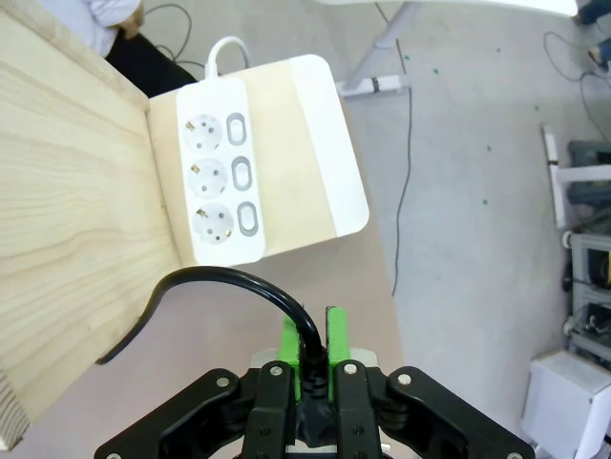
**Tell me by how much point (433, 323) is farther from the camera than the power strip seen at (221, 176). Roughly is fine.**
110 centimeters

**Distance of point (589, 303) from the lens? Roughly is fine.**
131 centimeters

**From the camera, how far is point (404, 310)? Roughly is fine.**
139 centimeters

**Is point (292, 184) located more distant from the camera compared to point (456, 66)?**
No

**Tell me the distance between the camera and point (66, 61). Roughly is fine.**
16 centimeters

**Let me know the depth of point (255, 191). Roughly is fine.**
31 centimeters

**How much distance lies between point (589, 303) and the power strip seen at (221, 176), point to point? Roughly is fine.**
186 centimeters

